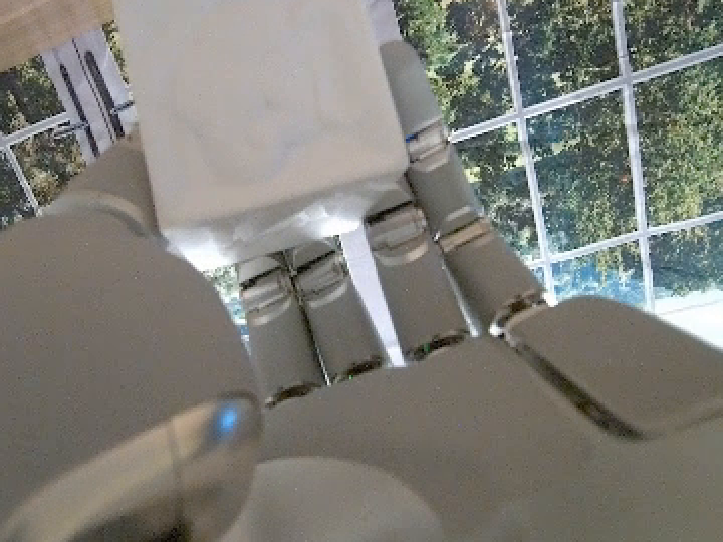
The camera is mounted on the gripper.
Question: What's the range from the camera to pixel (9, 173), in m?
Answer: Its depth is about 0.624 metres.

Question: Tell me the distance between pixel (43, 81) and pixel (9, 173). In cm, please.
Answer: Roughly 15.0 centimetres.

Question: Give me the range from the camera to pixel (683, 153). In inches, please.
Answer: About 25.3 inches from the camera.

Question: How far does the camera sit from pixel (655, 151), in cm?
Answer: The camera is 64.2 centimetres from pixel (655, 151).

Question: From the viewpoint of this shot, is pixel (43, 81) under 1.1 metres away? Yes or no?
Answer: yes

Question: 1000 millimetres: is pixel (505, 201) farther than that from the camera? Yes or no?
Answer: no

